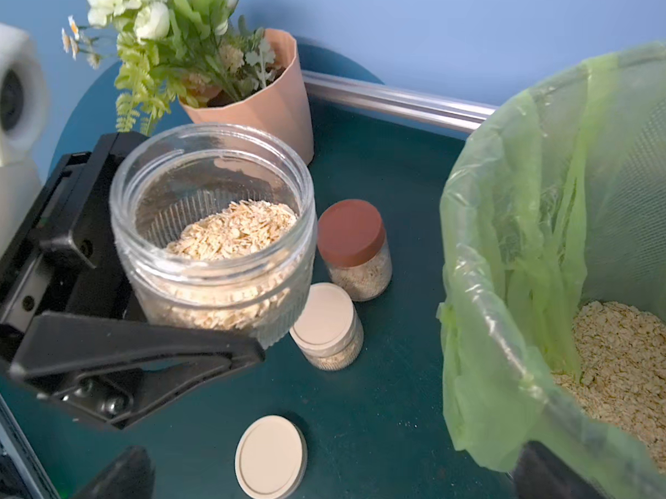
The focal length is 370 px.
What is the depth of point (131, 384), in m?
0.15
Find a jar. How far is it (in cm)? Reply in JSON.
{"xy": [200, 166], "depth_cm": 16.2}
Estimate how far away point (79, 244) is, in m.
0.15
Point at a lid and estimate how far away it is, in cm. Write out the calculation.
Position in the image: (351, 232)
Opposite edges: (347, 199), (354, 266)
Span in pixels = √((354 − 347)² + (266 − 199)²) = 67 px
Real span ≈ 8.2 cm
Distance = focal length × real span ÷ span in pixels = 370 × 8.2 ÷ 67 = 45.3 cm
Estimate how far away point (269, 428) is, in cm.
42.9
